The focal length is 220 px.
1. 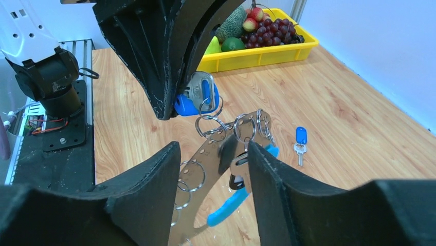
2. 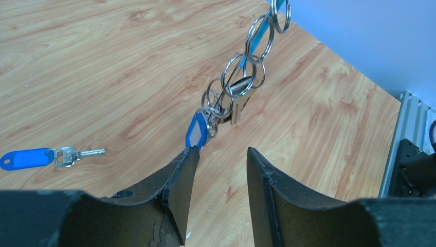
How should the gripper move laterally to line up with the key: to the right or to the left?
left
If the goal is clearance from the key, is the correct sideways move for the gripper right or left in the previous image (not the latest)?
left
